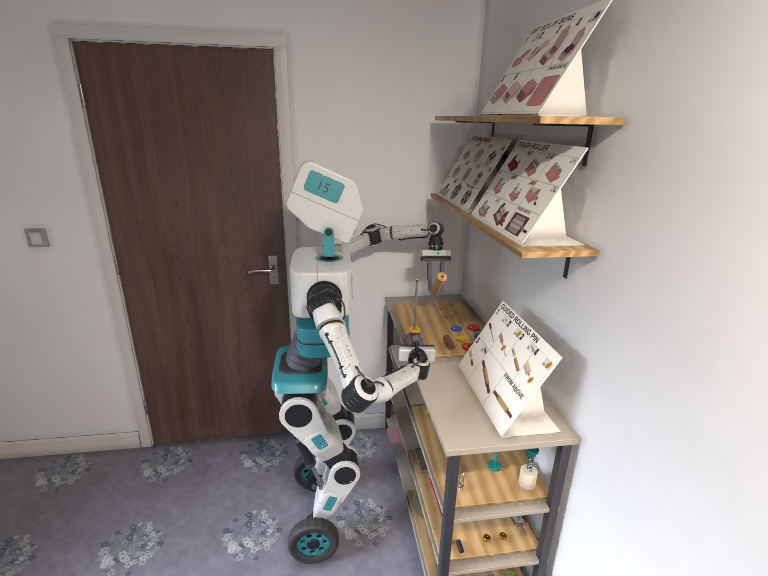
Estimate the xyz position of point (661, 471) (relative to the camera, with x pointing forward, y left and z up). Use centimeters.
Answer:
(103.1, -64.2, -42.4)

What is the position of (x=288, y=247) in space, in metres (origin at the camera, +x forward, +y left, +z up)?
(2.193, 0.470, 0.199)

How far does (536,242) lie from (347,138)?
114.3 centimetres

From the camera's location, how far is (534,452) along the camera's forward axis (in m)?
1.446

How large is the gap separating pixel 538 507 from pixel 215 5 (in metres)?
2.231

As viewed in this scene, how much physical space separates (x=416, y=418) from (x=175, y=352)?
1.323 metres

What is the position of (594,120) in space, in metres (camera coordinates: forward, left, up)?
(1.092, -0.516, 0.410)

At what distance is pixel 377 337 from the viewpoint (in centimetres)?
245.8

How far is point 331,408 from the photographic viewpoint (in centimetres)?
193.2

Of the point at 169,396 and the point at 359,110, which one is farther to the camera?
the point at 169,396

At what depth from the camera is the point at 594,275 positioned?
125.4 centimetres

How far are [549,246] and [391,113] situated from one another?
3.750 feet

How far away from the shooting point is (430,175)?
218.3cm

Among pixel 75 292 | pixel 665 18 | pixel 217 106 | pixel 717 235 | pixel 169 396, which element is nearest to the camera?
pixel 717 235

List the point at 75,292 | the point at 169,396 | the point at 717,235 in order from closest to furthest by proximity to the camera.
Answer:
the point at 717,235 → the point at 75,292 → the point at 169,396

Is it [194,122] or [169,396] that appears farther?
[169,396]

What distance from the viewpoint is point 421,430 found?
69.52 inches

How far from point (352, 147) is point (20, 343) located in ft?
6.153

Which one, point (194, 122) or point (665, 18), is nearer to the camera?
point (665, 18)

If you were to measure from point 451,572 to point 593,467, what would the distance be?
1.970 feet

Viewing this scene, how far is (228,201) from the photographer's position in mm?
2087

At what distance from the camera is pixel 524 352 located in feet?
4.627

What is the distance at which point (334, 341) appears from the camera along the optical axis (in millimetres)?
1310
